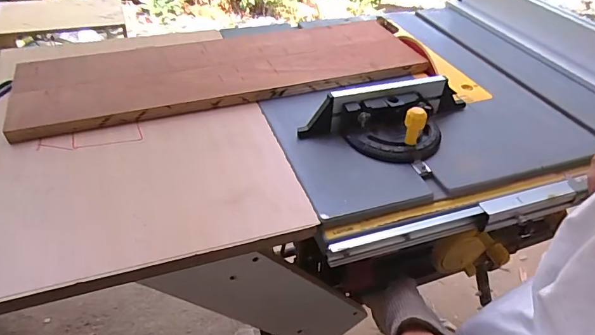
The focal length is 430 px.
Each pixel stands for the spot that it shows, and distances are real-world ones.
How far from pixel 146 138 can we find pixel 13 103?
180 mm

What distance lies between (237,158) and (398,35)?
450 mm

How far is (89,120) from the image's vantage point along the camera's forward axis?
55.2 centimetres

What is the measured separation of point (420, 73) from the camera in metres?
0.755

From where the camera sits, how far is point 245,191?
1.645 ft

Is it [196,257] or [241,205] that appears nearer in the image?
[196,257]

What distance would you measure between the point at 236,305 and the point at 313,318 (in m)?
0.160

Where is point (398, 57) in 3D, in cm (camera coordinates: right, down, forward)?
(17.3, -18.9, 73.7)

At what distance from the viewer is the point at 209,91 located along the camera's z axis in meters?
0.620

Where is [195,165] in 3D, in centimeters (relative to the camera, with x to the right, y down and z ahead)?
(-12.7, -0.2, 52.9)

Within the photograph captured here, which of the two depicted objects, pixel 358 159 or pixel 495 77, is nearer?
pixel 358 159

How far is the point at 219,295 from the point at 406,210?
25.9 centimetres

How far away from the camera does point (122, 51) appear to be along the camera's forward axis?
68.3 centimetres

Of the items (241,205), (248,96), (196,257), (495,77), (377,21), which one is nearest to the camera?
(196,257)

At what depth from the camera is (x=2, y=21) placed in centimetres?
139.0

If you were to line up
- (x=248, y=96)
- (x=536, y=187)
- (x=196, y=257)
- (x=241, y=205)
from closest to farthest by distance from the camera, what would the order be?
(x=196, y=257) → (x=241, y=205) → (x=536, y=187) → (x=248, y=96)

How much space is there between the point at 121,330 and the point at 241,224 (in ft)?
2.980

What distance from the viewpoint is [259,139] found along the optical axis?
58.1 cm

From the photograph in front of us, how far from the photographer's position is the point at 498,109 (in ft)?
2.244

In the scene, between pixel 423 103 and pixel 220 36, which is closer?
pixel 423 103

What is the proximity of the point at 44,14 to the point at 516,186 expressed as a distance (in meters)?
1.565

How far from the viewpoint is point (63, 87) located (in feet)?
1.951

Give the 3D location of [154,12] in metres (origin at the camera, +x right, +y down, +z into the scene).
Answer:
(-0.870, -0.943, 2.591)
